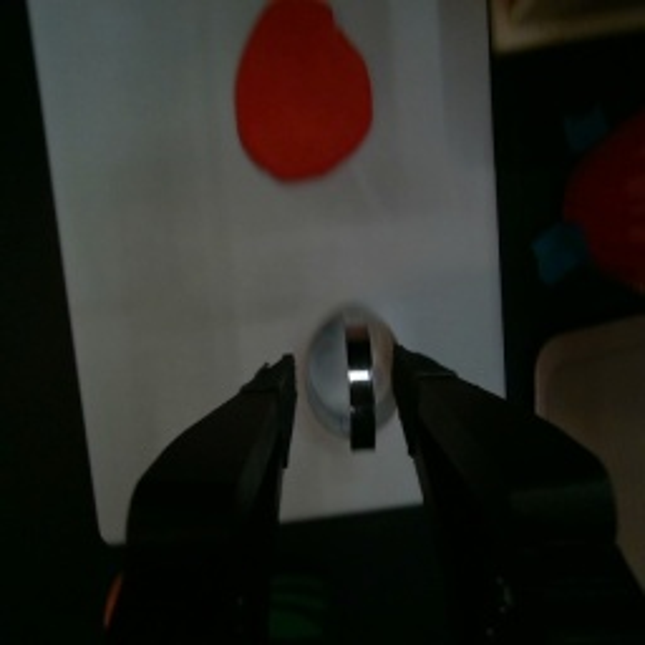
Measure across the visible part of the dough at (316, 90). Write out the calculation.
Physical span: about 8.1 cm
Edges: (235, 90), (369, 90)
Span in the image = 369 - 235 = 134 px
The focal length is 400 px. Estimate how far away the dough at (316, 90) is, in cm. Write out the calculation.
Depth = focal length * physical span / span in the image = 400 * 8.1 / 134 = 24.2 cm
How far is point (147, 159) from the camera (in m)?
0.242
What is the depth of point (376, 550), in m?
0.266
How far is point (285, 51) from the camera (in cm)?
23.7
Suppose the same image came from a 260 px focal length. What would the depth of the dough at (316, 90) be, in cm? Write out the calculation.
Depth = focal length * physical span / span in the image = 260 * 8.1 / 134 = 15.7 cm
